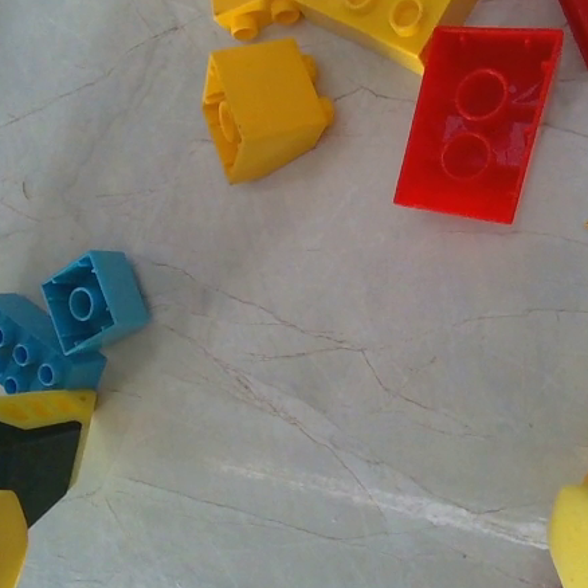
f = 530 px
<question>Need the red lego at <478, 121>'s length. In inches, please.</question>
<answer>about 1.9 in</answer>
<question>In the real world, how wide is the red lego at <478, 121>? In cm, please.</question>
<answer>about 3.2 cm</answer>
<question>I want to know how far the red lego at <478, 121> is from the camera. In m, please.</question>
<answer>about 0.138 m</answer>
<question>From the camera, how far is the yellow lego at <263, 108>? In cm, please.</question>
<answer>about 16.1 cm</answer>
